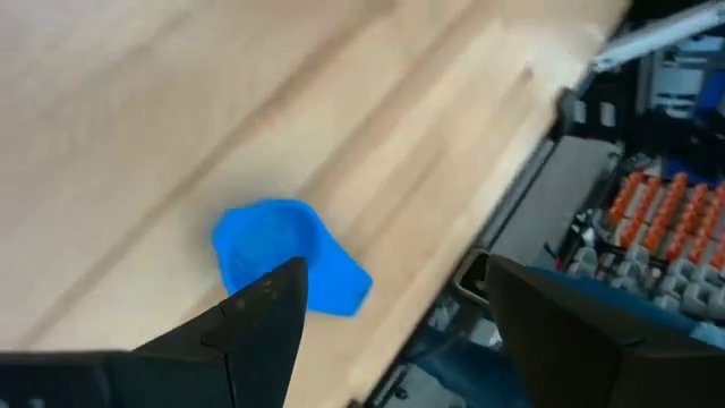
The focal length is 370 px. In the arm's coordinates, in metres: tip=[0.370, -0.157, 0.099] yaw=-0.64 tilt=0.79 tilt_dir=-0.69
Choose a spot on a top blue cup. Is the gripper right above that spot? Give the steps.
Top blue cup: pixel (273, 231)
Spot straight below the gripper: (240, 192)
Offset right in the image: about 0.007 m
Offset up in the image: about -0.017 m
Image right, in the arm's axes = (cos(yaw), sin(yaw)) = (cos(-0.64), sin(-0.64)) = (0.802, -0.597)
Image up, in the arm's axes = (-sin(yaw), cos(yaw)) = (0.597, 0.802)
Move = offset right * image right + offset up * image up = 0.007 * (0.802, -0.597) + (-0.017) * (0.597, 0.802) = (-0.005, -0.018) m
Target = tip + move = (0.370, -0.157) + (-0.005, -0.018) = (0.365, -0.175) m
Length of the move = sqrt((-0.005)^2 + (-0.018)^2) = 0.019 m
Lined up (within 0.02 m)? 0.019 < 0.02, so yes
